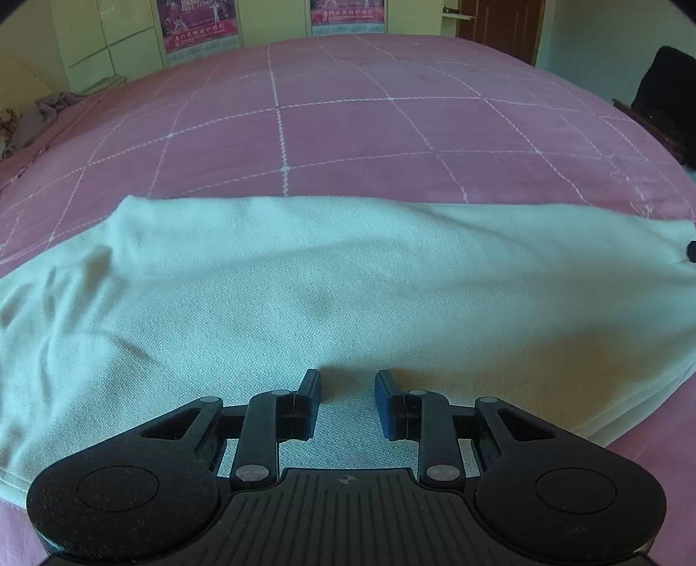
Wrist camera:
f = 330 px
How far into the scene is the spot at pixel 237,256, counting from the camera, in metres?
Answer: It's 0.213m away.
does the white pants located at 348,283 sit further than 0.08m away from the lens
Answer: Yes.
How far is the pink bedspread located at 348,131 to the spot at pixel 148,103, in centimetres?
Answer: It's about 53.1cm.
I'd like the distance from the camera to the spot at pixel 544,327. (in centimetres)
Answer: 17.3cm.
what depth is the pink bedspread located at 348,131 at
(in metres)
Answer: It's roughly 0.335m from the lens.
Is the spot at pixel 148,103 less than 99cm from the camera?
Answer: Yes.
